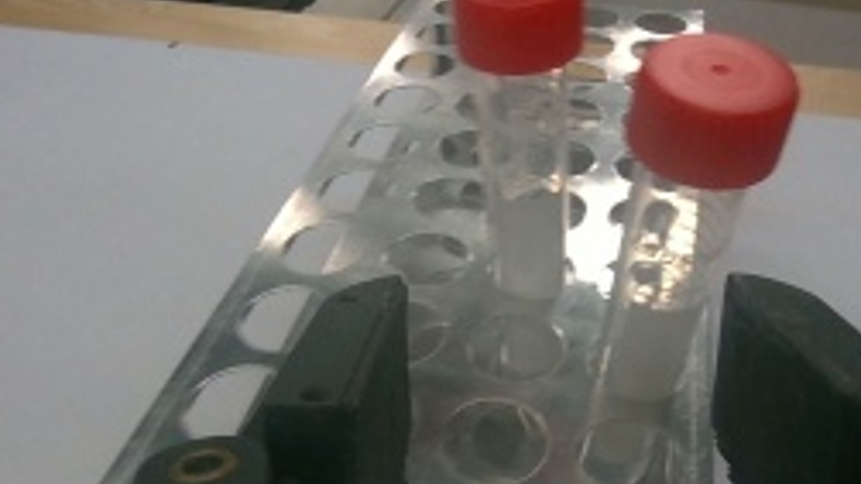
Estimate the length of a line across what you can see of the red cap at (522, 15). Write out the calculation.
Physical size ~ 2.0 cm
Edges: (454, 15), (581, 15)
Size in the image = 581 - 454 = 127 px
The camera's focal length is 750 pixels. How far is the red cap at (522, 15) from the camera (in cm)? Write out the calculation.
Distance = focal length * physical size / size in the image = 750 * 2.0 / 127 = 11.8 cm
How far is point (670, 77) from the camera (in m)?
0.095
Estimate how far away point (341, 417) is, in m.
0.076
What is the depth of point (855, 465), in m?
0.074
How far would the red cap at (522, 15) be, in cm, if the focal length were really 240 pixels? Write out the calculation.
Distance = focal length * physical size / size in the image = 240 * 2.0 / 127 = 3.8 cm
